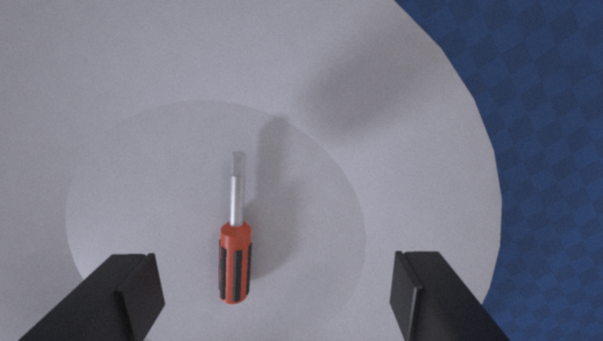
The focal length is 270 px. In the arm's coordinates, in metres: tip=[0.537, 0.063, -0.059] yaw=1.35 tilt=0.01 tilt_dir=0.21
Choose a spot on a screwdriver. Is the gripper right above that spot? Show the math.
Screwdriver: pixel (235, 239)
Going straight down, the gripper lands at: (282, 226)
Error right in the picture ≈ -0.020 m
Error up in the picture ≈ 0.002 m
Picture right, in the arm's axes = (cos(yaw), sin(yaw)) = (cos(1.35), sin(1.35)) = (0.219, 0.976)
Picture up, in the arm's axes = (-sin(yaw), cos(yaw)) = (-0.976, 0.219)
Move = error right * picture right + error up * picture up = -0.020 * (0.219, 0.976) + 0.002 * (-0.976, 0.219) = (-0.006, -0.019) m
Goal = tip + move = (0.537, 0.063) + (-0.006, -0.019) = (0.531, 0.044) m
Length of the move = sqrt((-0.006)^2 + (-0.019)^2) = 0.01992 m
Lined up (within 0.02 m)? 0.01992 < 0.02, so yes
